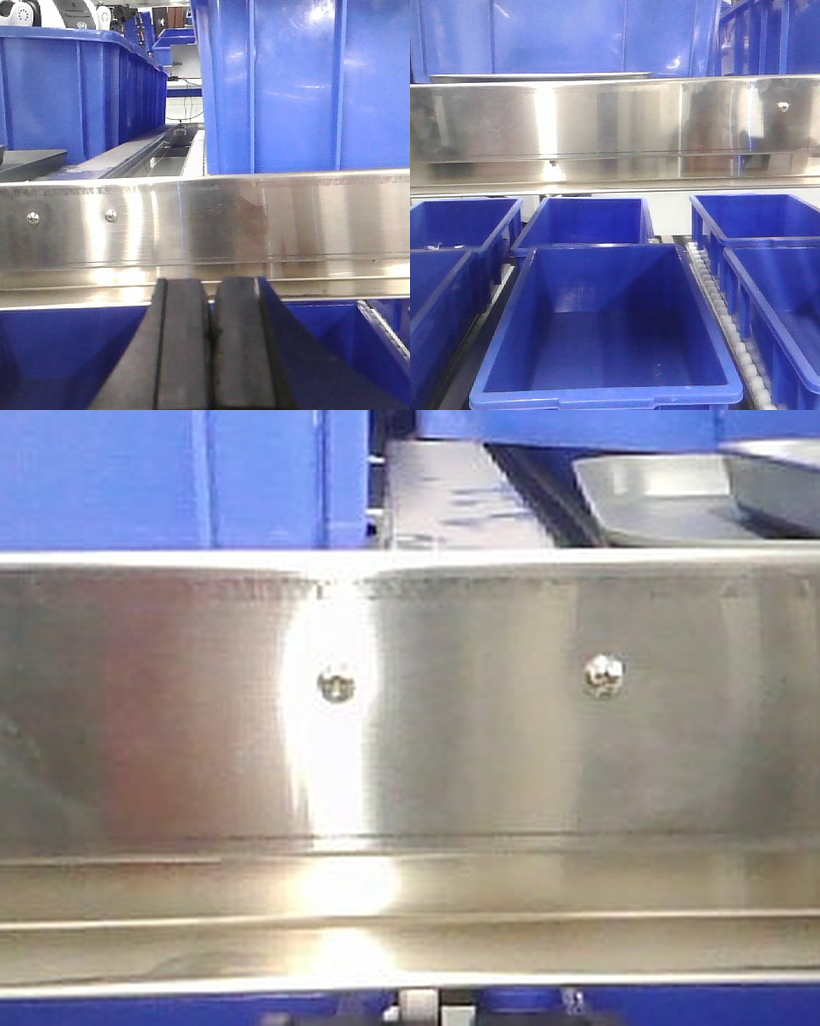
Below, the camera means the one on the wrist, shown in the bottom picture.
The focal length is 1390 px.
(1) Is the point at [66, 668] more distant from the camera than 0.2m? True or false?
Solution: True
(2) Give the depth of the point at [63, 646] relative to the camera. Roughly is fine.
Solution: 29cm
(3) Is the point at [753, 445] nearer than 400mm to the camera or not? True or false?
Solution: False
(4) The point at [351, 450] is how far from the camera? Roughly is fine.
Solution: 35cm
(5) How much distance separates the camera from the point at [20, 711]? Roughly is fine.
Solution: 30cm
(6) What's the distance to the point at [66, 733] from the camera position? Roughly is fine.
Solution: 30cm
